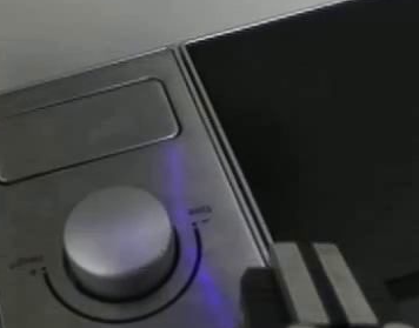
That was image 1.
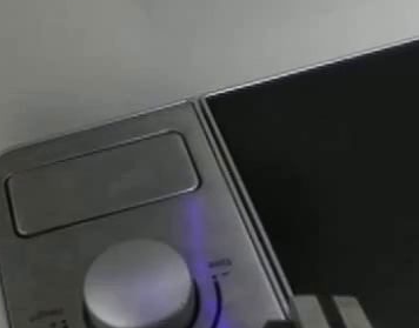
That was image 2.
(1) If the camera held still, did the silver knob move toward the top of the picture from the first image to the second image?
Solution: No.
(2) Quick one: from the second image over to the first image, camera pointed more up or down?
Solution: Down.
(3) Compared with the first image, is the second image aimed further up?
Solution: Yes.
